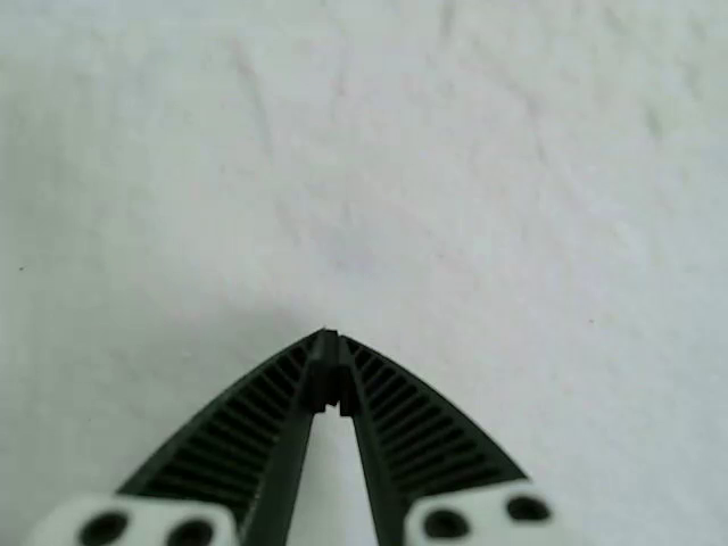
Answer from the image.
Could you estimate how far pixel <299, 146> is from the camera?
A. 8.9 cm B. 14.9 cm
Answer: B.
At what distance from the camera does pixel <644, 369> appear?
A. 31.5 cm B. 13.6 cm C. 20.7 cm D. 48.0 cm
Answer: B.
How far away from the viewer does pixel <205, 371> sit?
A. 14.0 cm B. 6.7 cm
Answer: A.
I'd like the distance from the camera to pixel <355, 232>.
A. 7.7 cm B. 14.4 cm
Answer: B.
